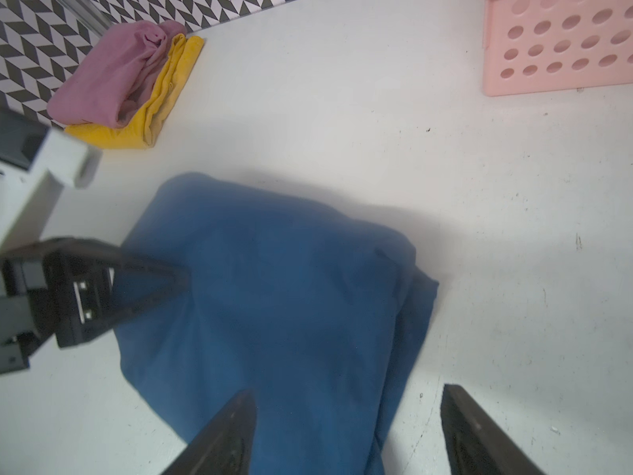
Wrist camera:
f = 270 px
Q: how far away is the point at (205,152) from the camera in this shot
A: 0.344 m
Q: I need to know which of the point at (24,176) and the point at (129,36) is farther from the camera.
A: The point at (129,36)
Q: Please give distance of the point at (205,152) from the point at (438,232).
A: 0.291 m
Q: How far does the point at (152,325) lie from the point of view of this shot?
A: 0.235 m
Q: Find the distance between the point at (298,212) and the camera.
A: 0.228 m
Q: Distance, the point at (129,36) to the point at (21,258)?
A: 0.425 m
Q: Estimate the true distance between the point at (298,212) and the point at (152,325).
A: 0.160 m
Q: Find the distance between the point at (21,258) and the camera.
A: 0.164 m
